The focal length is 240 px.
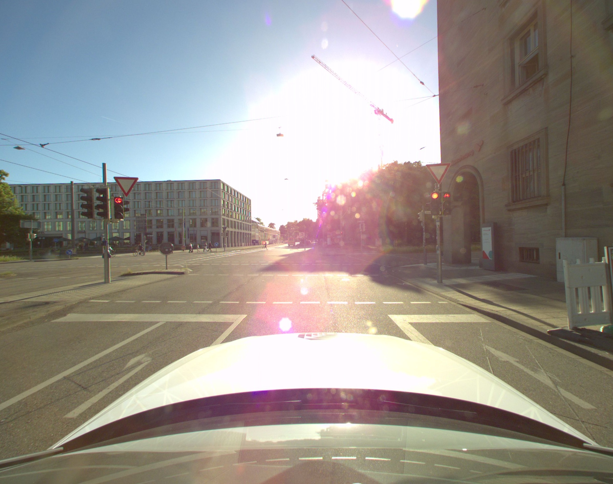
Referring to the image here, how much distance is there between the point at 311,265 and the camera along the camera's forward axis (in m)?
15.7

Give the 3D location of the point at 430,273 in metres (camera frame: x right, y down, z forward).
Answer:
(5.37, 1.37, 10.43)

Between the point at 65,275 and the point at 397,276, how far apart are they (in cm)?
1647

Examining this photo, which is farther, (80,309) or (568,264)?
(80,309)

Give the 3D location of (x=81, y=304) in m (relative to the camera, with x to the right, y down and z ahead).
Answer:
(-5.66, 1.56, 6.36)

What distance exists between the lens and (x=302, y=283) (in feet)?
29.7

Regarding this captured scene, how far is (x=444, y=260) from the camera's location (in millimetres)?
14062

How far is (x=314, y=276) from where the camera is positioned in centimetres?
1092

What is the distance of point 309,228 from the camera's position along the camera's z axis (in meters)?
76.6

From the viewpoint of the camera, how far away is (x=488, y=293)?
21.1 feet

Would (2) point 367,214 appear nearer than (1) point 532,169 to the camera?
No

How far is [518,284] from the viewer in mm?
7020

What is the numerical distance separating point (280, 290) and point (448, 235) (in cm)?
1082

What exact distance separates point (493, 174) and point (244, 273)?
1184cm

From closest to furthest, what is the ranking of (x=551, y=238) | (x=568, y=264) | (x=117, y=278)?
1. (x=568, y=264)
2. (x=551, y=238)
3. (x=117, y=278)

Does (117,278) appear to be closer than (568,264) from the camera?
No

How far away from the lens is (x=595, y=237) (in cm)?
627

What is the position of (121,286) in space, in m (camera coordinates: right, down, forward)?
(-6.34, 1.52, 8.62)

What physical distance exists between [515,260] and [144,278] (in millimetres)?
14618

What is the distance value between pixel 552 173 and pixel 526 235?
7.03ft

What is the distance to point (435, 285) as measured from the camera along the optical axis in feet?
26.7

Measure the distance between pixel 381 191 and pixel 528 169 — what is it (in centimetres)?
3292

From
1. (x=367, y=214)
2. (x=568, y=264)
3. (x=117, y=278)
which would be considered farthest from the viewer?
(x=367, y=214)
